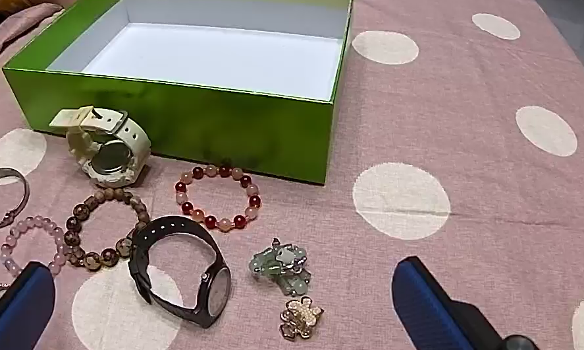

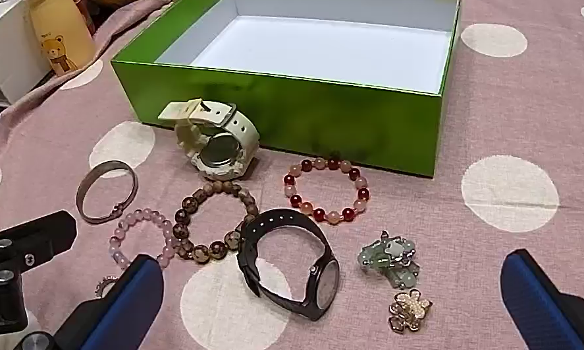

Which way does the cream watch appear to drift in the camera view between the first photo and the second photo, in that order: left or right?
right
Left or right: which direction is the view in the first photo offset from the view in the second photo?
right
